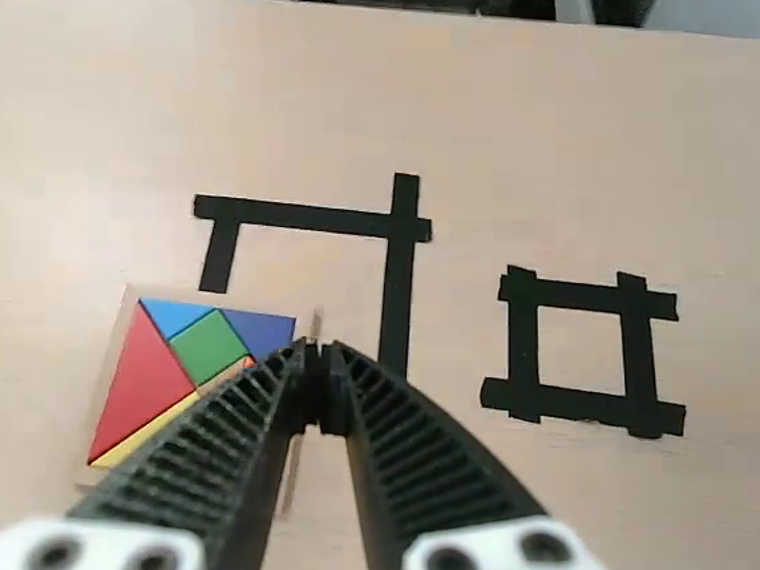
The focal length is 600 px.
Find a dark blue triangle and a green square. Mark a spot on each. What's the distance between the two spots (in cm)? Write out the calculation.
Dark blue triangle: pixel (265, 334), depth ≈ 36.9 cm
Green square: pixel (209, 347), depth ≈ 36.7 cm
Gap across the image ≈ 3.4 cm
Depth gap = 36.9 - 36.7 = 0.2 cm
Total distance = √(gap across the image² + depth gap²) = √(3.4² + 0.2²) = 3.4 cm
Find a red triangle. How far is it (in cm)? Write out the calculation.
Position in the image: (149, 381)
Edge pixels: (112, 383), (174, 402)
Span in the image = √((174 - 112)² + (402 - 383)²) = 65 px
Actual span ≈ 4.0 cm
Distance from the camera = focal length × actual span / span in the image = 600 × 4.0 / 65 = 36.9 cm
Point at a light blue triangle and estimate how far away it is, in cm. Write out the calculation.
Position in the image: (170, 315)
Edge pixels: (172, 336), (176, 301)
Span in the image = √((176 - 172)² + (336 - 301)²) = 35 px
Actual span ≈ 2.1 cm
Distance from the camera = focal length × actual span / span in the image = 600 × 2.1 / 35 = 36.0 cm
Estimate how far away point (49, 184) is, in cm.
42.1
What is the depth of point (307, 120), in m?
0.434
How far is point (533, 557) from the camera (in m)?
0.075
